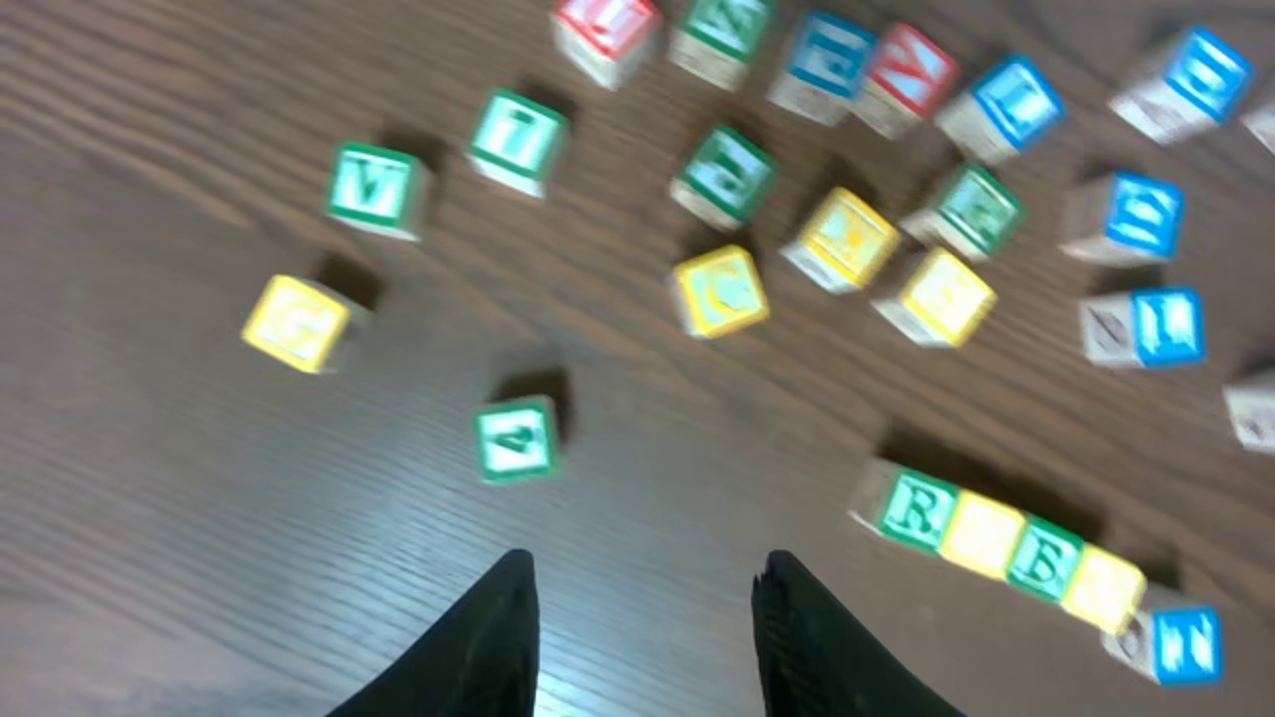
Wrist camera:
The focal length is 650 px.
Estimate the B-sided cube at column 1188, row 82's real width, not how big it looks in the image. In centimetres, please. -> About 4.1 centimeters.
I need the width of the yellow cube at column 720, row 297. In centimetres, please. -> Maybe 3.5 centimeters.
What's the grasp width for the yellow-edged wooden cube at column 839, row 251 (centimetres)? -> Best guess: 3.6 centimeters.
